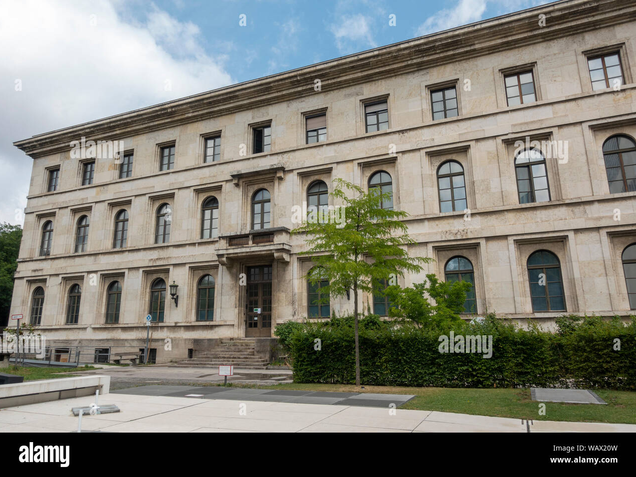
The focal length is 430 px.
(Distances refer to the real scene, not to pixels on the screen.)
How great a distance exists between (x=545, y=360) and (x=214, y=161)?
77.1ft

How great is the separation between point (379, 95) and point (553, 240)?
41.0ft

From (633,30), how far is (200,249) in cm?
2628

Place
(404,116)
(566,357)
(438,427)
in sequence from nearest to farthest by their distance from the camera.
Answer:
(438,427) < (566,357) < (404,116)

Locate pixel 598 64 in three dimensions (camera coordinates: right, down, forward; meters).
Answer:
(14.04, -8.72, 21.73)

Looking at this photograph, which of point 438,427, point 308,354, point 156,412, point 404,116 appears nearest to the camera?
point 438,427

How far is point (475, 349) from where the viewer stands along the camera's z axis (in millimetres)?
13208

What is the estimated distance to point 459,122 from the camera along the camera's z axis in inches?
925

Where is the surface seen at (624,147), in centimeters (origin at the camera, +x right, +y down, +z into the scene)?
(1460, -433, 2068)

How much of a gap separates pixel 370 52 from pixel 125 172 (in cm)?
2006

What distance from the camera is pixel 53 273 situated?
32.7m

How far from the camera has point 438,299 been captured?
1700 centimetres

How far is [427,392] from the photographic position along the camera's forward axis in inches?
474

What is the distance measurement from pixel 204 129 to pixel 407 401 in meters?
25.0

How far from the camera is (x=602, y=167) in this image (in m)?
20.6

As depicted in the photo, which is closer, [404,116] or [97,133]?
[404,116]

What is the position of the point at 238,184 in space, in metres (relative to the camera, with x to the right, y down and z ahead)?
(-5.14, -3.49, 28.02)

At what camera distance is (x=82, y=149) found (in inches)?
1354

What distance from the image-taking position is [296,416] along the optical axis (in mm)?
8860

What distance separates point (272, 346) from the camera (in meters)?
23.5

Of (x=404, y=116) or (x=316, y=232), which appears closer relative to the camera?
(x=316, y=232)

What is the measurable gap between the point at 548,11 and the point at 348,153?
12369 mm

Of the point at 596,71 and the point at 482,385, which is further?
the point at 596,71
